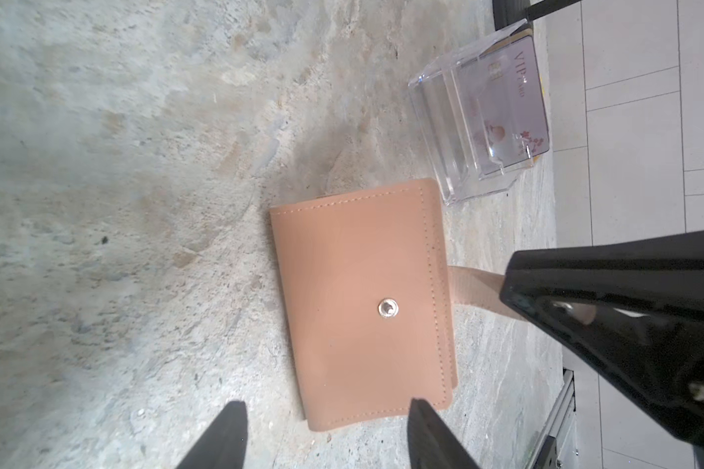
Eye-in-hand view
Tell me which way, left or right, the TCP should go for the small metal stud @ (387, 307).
right
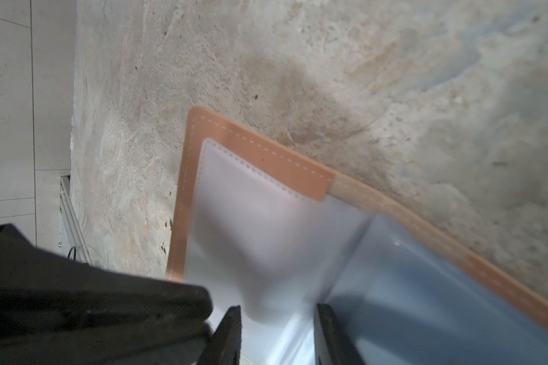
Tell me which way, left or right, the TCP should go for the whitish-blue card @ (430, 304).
right
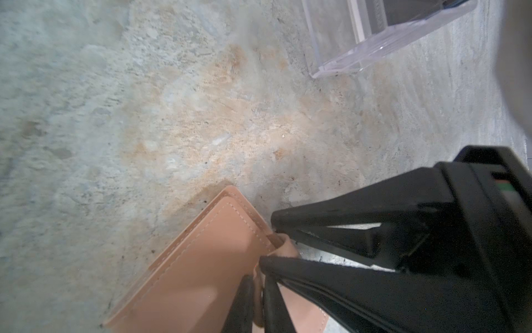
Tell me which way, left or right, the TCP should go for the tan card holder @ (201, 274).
left
